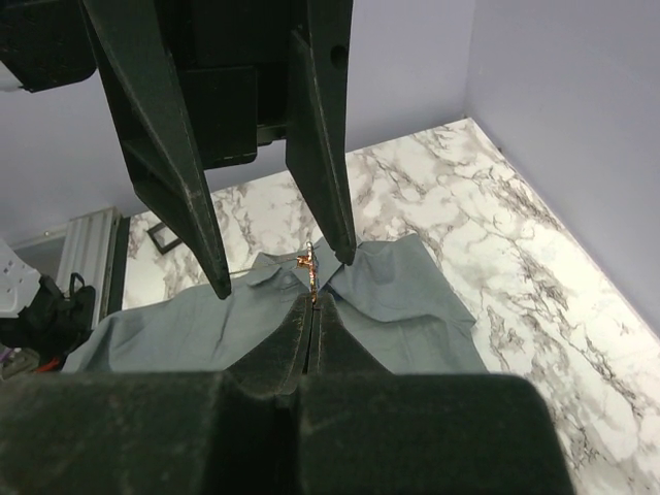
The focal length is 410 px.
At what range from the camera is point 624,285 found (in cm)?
53.4

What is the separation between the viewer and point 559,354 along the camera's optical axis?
19.80 inches

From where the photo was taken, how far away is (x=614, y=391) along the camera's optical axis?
1.532 feet

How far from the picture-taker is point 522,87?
0.634 m

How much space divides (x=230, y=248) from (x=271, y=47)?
55.4cm

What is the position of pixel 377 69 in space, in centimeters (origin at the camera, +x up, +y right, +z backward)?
(32.5, 8.2, -72.7)

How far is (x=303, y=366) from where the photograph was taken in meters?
0.083

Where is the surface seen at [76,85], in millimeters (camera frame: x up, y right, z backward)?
(257, -399, -624)

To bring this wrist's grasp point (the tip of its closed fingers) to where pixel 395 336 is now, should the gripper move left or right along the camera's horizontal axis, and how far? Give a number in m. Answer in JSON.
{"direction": "right", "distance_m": 0.090}

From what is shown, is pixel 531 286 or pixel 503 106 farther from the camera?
pixel 503 106

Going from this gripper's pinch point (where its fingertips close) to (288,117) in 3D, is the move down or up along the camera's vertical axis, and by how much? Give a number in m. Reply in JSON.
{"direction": "up", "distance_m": 0.082}

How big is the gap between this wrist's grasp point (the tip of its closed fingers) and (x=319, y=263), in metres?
0.434

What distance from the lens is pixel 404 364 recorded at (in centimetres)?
52.0

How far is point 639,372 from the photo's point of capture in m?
0.475

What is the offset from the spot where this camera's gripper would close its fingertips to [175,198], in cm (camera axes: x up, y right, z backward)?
(4.1, -6.0, -2.0)

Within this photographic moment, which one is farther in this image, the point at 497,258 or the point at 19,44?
the point at 497,258

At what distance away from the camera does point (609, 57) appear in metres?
0.458

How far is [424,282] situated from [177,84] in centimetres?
48.1

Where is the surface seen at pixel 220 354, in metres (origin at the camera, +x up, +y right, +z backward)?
(-0.141, -0.151, -0.544)

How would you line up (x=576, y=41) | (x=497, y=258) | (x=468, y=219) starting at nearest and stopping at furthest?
(x=576, y=41), (x=497, y=258), (x=468, y=219)

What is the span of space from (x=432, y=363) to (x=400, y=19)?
21.75 inches

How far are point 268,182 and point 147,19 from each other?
0.662m

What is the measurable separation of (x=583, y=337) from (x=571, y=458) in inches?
5.89

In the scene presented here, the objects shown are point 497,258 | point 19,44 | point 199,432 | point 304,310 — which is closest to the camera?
point 199,432

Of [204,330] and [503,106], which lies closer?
[204,330]

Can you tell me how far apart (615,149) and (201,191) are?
0.535m

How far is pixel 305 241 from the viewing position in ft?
2.229
